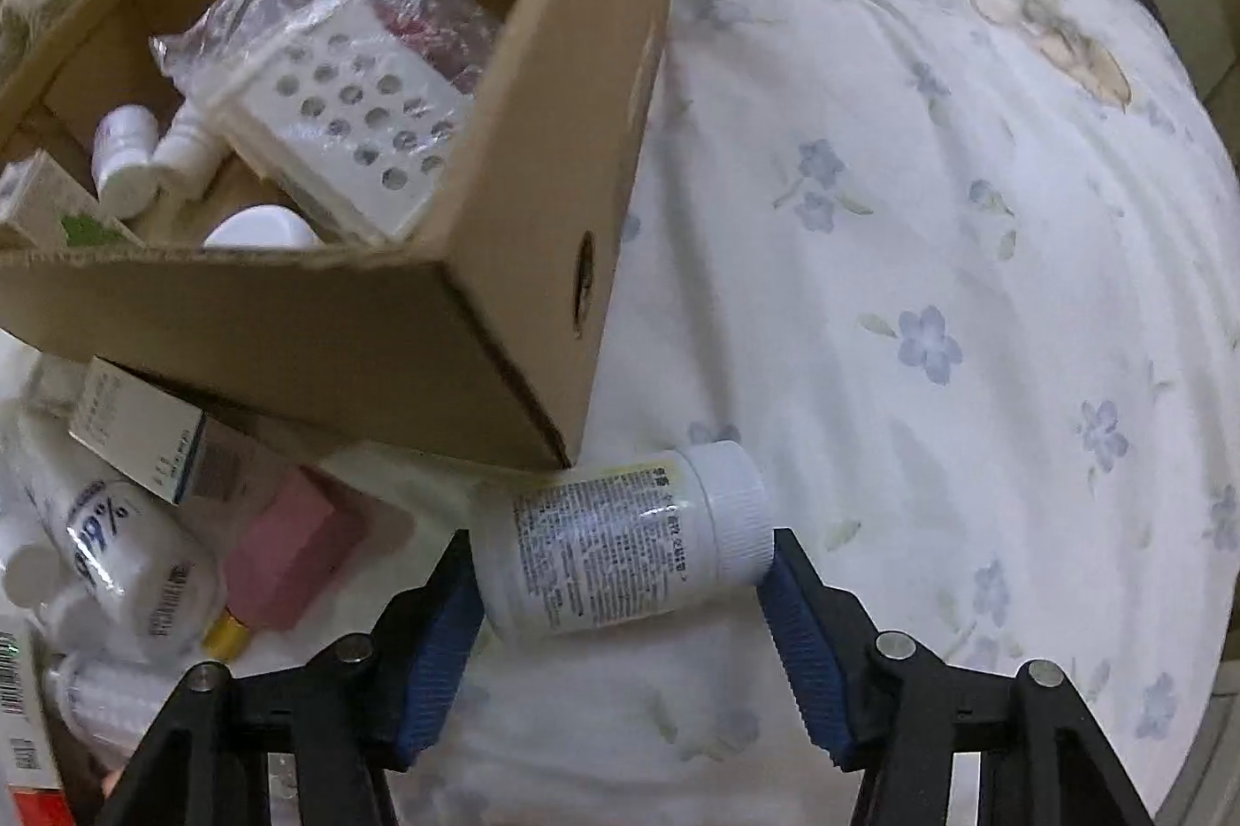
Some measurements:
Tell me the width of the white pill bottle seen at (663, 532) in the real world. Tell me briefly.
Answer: Looks like 1.2in.
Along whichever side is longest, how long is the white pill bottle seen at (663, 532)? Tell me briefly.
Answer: About 2.3in, I think.
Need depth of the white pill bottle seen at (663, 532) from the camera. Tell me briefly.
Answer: The depth is 3.9in.
